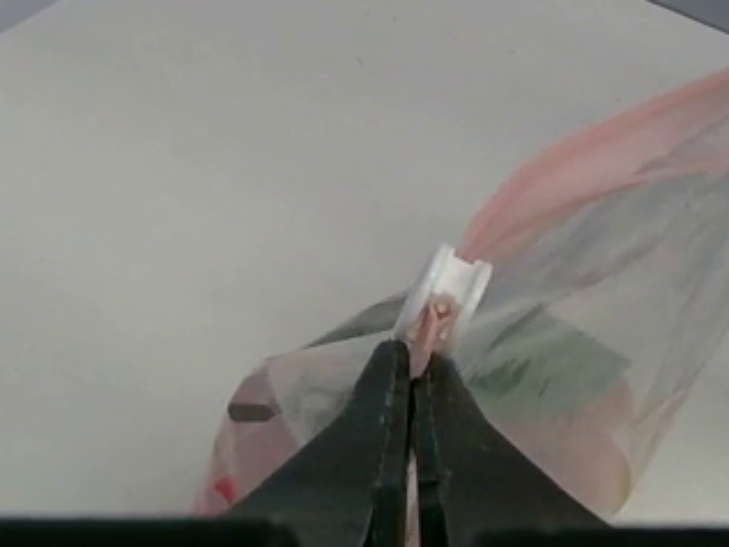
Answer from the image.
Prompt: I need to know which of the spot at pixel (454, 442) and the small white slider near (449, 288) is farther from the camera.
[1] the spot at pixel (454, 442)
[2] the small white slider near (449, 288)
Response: [2]

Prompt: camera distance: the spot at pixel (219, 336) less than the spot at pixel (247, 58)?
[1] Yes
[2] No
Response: [1]

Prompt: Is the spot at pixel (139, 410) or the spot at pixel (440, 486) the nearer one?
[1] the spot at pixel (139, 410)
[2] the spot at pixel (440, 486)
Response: [2]

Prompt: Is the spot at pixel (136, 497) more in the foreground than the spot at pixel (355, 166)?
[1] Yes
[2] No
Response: [1]

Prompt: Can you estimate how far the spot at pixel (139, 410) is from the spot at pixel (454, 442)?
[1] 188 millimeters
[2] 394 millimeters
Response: [2]

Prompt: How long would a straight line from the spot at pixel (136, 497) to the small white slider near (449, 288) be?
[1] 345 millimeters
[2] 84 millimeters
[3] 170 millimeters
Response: [1]

